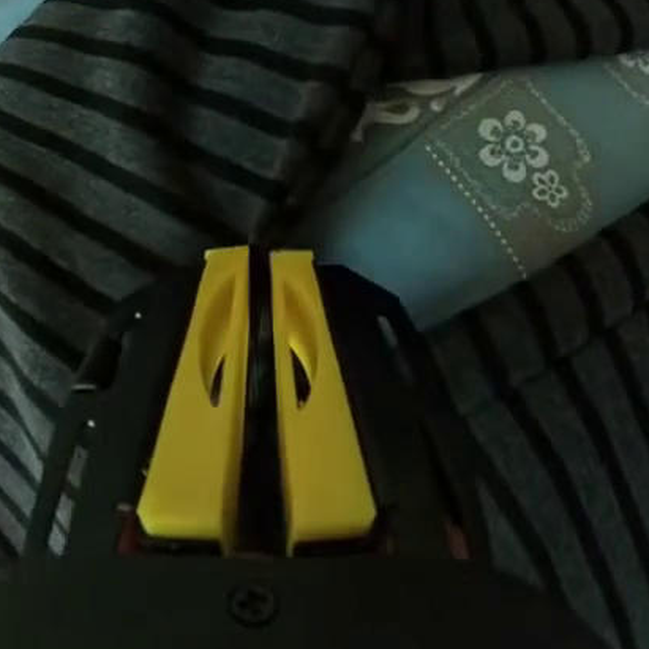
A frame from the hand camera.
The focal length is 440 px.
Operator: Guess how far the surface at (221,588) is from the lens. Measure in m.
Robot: Estimated at 0.052 m.
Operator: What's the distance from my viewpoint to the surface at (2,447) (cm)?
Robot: Estimated at 20.3 cm.
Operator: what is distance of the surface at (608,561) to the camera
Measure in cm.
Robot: The camera is 20.5 cm from the surface at (608,561).
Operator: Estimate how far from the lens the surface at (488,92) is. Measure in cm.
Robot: The surface at (488,92) sits about 21.9 cm away.
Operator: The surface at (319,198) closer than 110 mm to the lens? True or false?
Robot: False.
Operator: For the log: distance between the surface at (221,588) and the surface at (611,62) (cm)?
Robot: Best guess: 31.3 cm.
